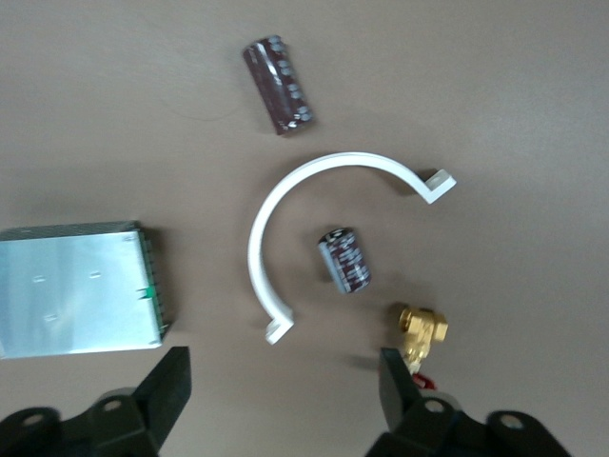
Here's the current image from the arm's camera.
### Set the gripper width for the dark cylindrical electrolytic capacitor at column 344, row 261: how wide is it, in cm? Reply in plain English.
The breadth of the dark cylindrical electrolytic capacitor at column 344, row 261 is about 3.0 centimetres.

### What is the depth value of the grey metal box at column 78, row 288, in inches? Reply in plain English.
Along the camera's viewing axis, the grey metal box at column 78, row 288 is 10.9 inches out.

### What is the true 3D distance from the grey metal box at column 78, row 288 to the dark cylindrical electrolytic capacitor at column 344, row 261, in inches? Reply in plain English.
Measured point to point, the grey metal box at column 78, row 288 and the dark cylindrical electrolytic capacitor at column 344, row 261 are 8.0 inches apart.

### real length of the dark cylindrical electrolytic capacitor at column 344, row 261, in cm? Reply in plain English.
Measured end to end, the dark cylindrical electrolytic capacitor at column 344, row 261 is approximately 5.2 centimetres.

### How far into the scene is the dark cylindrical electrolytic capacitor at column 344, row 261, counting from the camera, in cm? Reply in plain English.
Measured from the camera, the dark cylindrical electrolytic capacitor at column 344, row 261 is 29.0 centimetres away.

